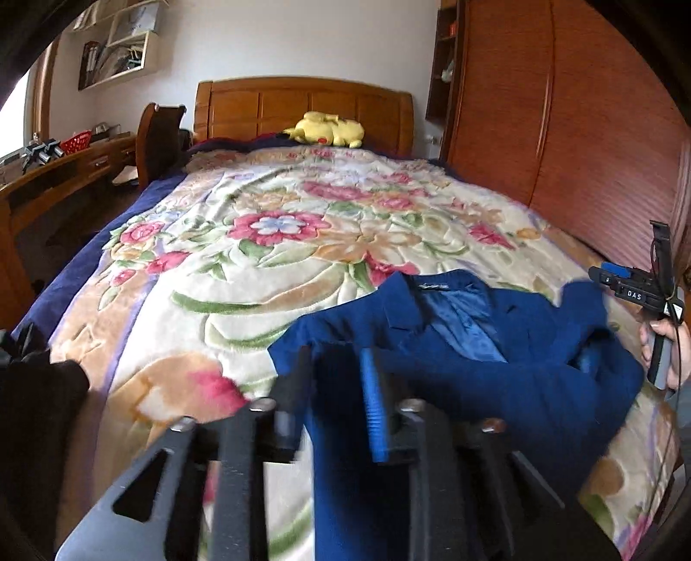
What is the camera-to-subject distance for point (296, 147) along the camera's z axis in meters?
1.247

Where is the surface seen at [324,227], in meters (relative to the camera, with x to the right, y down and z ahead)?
(-0.029, -0.129, 0.531)

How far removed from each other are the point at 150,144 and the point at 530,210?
4.686ft

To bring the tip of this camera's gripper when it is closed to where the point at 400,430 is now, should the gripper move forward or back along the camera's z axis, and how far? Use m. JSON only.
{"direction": "back", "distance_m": 0.060}

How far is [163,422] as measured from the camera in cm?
17.5

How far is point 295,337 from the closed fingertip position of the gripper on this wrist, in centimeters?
13.1

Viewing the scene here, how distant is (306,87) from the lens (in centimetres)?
129.5

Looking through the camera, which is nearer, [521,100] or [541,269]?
[541,269]

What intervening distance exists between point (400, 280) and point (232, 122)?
1.548 m

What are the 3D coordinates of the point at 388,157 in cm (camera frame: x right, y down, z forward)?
(28.7, -77.8, 140.2)

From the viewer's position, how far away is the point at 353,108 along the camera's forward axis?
1424 millimetres

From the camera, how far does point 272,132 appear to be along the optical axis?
1.377 meters

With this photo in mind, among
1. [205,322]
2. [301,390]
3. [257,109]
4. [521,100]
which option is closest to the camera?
[301,390]

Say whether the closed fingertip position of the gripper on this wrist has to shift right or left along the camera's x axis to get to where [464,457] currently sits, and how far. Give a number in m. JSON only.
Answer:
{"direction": "right", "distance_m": 0.038}

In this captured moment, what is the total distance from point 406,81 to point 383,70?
19.3 cm

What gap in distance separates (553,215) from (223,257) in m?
1.168

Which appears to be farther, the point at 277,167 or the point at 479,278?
the point at 277,167

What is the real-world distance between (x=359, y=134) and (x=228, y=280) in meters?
1.346

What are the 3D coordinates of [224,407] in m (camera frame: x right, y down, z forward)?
(-0.100, 0.102, 0.203)

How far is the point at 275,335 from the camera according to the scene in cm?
28.2

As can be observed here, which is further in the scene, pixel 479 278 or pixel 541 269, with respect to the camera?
pixel 541 269

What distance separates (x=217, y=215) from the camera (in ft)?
1.829

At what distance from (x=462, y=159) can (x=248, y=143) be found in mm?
1225

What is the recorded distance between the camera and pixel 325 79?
1.298 m

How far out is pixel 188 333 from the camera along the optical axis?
0.267m

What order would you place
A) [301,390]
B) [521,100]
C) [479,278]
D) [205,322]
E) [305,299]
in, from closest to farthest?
1. [301,390]
2. [205,322]
3. [305,299]
4. [479,278]
5. [521,100]

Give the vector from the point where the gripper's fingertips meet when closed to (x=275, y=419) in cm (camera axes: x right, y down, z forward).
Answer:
(-1.9, 0.4, -5.8)
